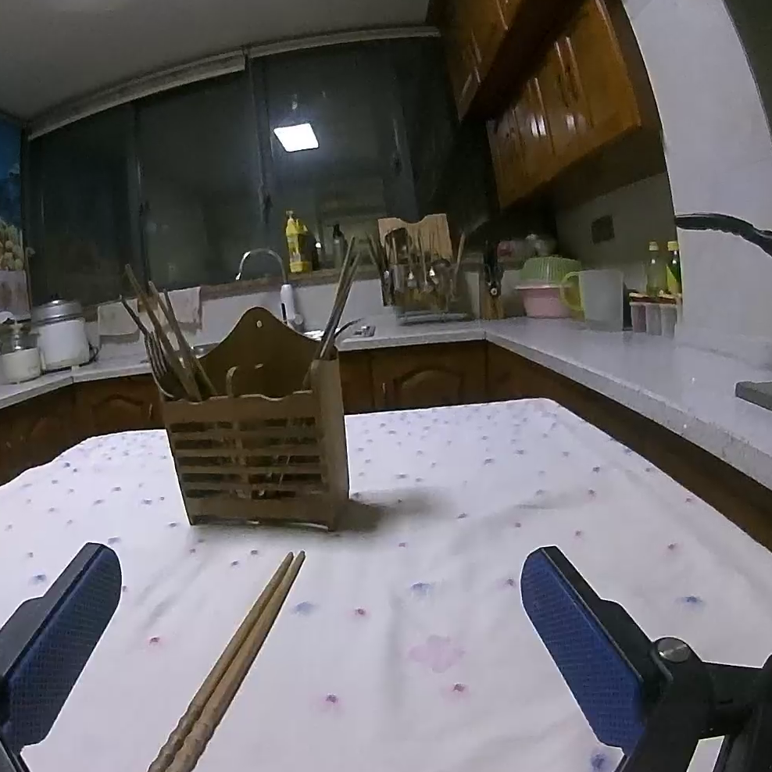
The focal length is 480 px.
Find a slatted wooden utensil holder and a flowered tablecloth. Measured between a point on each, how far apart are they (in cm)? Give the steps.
Slatted wooden utensil holder: pixel (259, 455), depth ≈ 39.3 cm
Flowered tablecloth: pixel (426, 731), depth ≈ 17.5 cm
Gap in the image plane ≈ 14.3 cm
Depth gap = 39.3 - 17.5 = 21.8 cm
Distance = sqrt(gap in the image plane^2 + depth gap^2) = sqrt(14.3^2 + 21.8^2) = 26.1 cm
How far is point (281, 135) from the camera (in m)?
2.018
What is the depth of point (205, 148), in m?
2.067
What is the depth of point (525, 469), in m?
0.443
